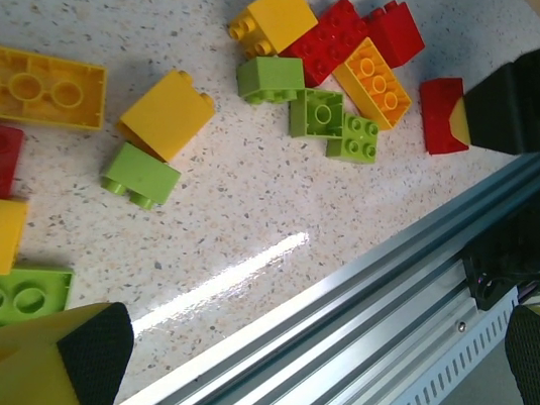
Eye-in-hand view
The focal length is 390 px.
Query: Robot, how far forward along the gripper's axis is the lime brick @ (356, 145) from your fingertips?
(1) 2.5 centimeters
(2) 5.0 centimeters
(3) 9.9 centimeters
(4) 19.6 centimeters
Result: 4
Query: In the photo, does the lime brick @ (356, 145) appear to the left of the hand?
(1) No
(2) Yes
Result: 1
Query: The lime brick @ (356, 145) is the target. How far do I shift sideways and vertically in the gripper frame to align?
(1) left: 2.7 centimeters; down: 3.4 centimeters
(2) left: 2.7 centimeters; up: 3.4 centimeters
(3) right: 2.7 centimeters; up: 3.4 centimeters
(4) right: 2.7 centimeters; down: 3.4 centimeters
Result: 4
